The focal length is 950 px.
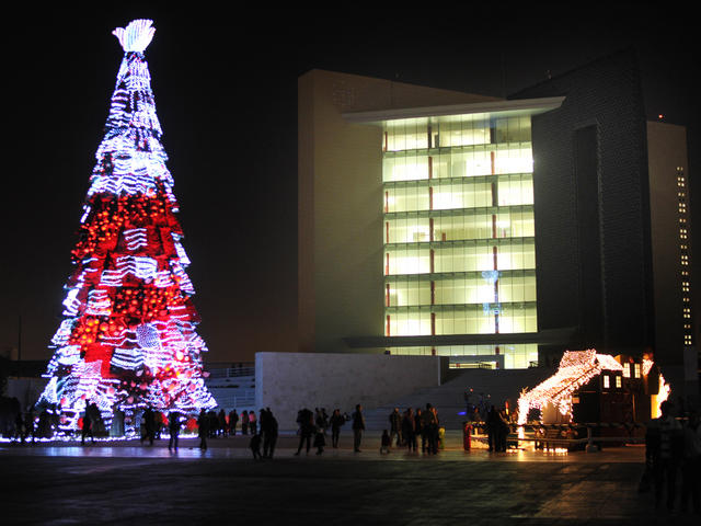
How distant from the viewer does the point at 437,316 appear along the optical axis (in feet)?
212

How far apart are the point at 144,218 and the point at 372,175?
109 ft

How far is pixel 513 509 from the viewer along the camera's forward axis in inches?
542

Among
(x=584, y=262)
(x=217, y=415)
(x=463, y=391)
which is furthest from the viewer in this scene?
(x=584, y=262)

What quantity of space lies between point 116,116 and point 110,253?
190 inches

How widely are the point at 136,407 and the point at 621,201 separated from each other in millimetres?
34223

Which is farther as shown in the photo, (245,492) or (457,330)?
(457,330)

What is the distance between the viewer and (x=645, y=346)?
177 ft

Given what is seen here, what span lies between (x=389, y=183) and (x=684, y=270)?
66.7 ft

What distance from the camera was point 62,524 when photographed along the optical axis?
12.6 metres

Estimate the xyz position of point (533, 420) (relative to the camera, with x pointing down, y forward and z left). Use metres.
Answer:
(5.55, 33.53, -6.48)

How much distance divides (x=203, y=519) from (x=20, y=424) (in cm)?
2166

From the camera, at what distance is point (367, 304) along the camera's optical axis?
207ft

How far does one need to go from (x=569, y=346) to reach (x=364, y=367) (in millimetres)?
16174

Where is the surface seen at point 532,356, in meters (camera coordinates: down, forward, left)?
(6.15, 62.27, -11.97)

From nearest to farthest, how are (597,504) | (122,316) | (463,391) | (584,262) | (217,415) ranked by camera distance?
(597,504) → (122,316) → (217,415) → (463,391) → (584,262)

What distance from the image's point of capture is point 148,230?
33.2 meters

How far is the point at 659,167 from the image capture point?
61689 millimetres

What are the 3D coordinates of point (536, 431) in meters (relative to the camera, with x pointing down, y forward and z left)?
(5.08, 28.66, -5.61)

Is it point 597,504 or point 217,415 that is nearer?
point 597,504

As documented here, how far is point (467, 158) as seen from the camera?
66.1 meters

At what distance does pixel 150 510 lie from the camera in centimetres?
1404

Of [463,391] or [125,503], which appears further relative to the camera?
[463,391]
